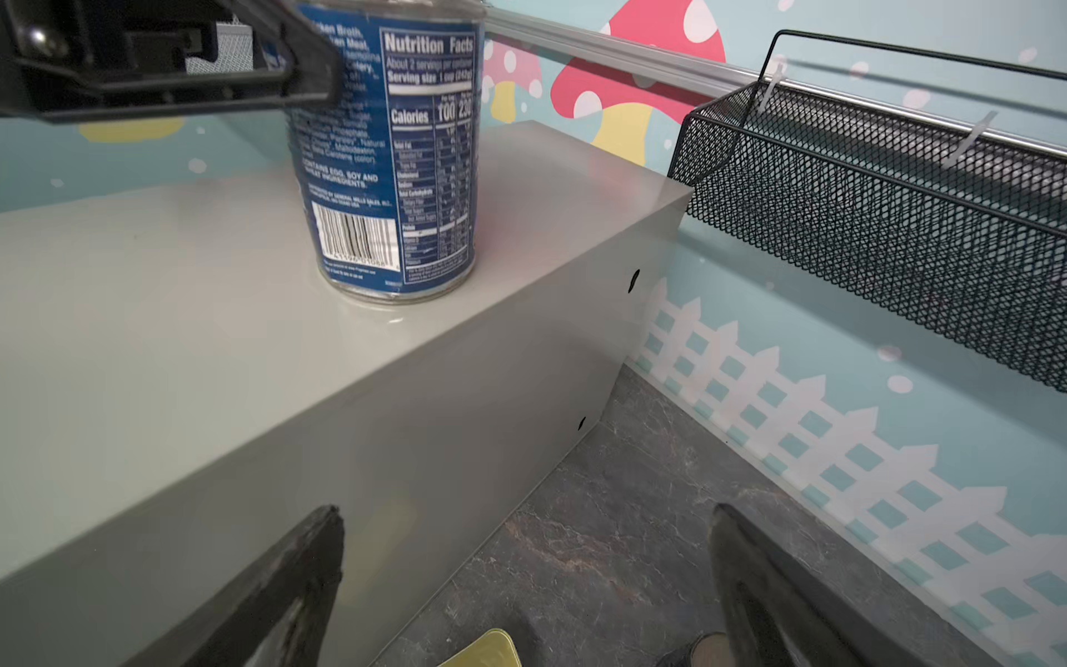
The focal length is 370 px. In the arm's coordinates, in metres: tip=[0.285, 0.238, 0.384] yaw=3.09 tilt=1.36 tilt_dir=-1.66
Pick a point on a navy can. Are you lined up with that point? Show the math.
Navy can: pixel (383, 151)
Spot straight below the gripper: (508, 570)
Gap right in the image ≈ -0.058 m
Gap up in the image ≈ 0.105 m
Image right, in the arm's axes = (cos(yaw), sin(yaw)) = (cos(3.09), sin(3.09)) = (-0.999, 0.052)
Image up, in the arm's axes = (-sin(yaw), cos(yaw)) = (-0.052, -0.999)
Move = gap right × image right + gap up × image up = -0.058 × (-0.999, 0.052) + 0.105 × (-0.052, -0.999) = (0.052, -0.108) m
Target = tip + move = (0.285, 0.238) + (0.052, -0.108) = (0.337, 0.130) m
Distance to move = √(0.052² + (-0.108)²) = 0.120 m
Lined up (within 0.02 m)? 0.120 ≥ 0.02, so no
